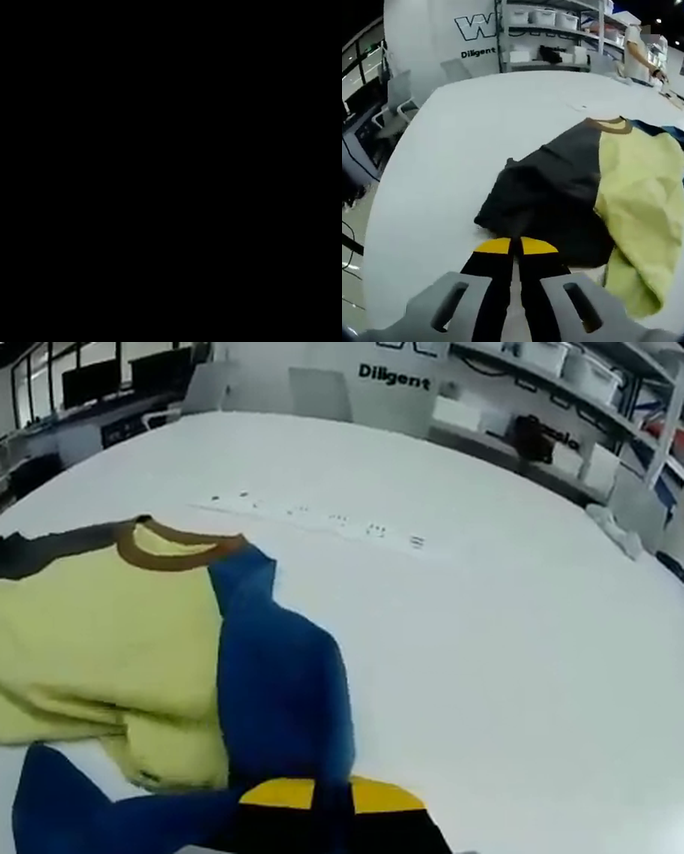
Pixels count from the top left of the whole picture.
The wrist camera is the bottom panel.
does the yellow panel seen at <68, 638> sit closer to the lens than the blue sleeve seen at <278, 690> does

No.

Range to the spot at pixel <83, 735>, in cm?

About 11.8 cm.

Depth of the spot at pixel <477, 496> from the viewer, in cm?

About 48.5 cm.

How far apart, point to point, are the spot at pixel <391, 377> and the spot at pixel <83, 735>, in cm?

About 254.7 cm.

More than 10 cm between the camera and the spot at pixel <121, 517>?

Yes.

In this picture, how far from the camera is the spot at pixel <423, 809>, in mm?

About 76 mm.

